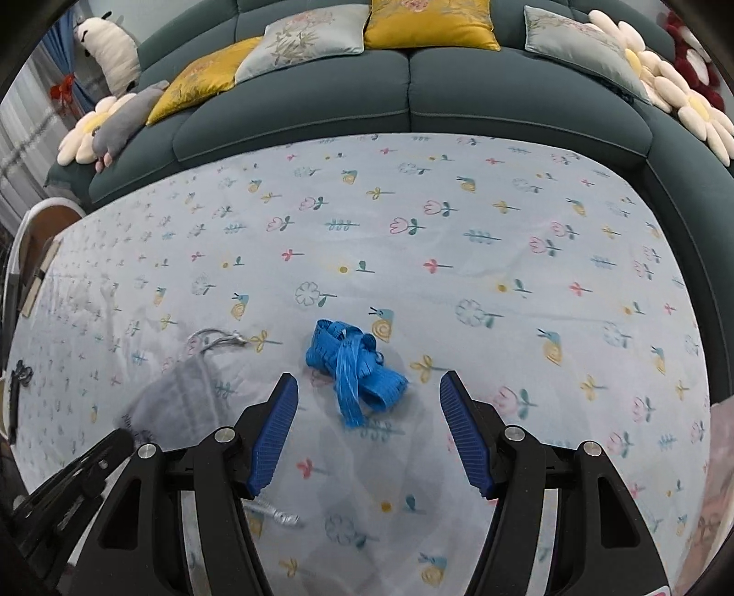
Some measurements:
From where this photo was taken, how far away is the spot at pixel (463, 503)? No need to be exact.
approx. 11 cm
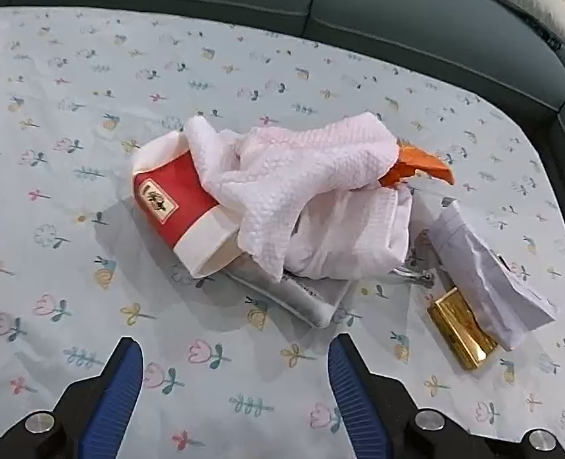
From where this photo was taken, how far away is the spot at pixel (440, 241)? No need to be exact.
approx. 28 cm
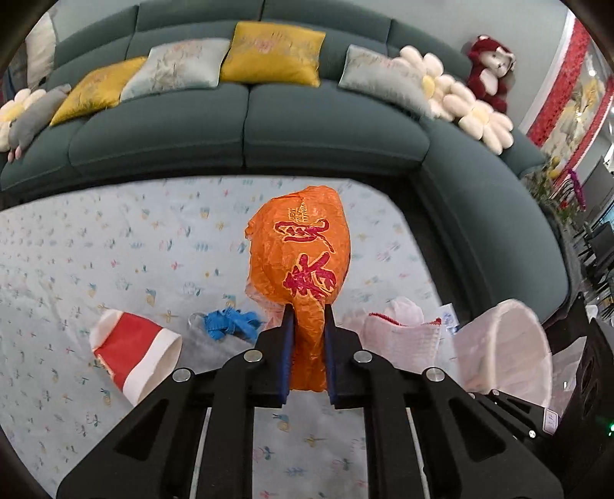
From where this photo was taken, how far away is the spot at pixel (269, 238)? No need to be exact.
approx. 13 cm
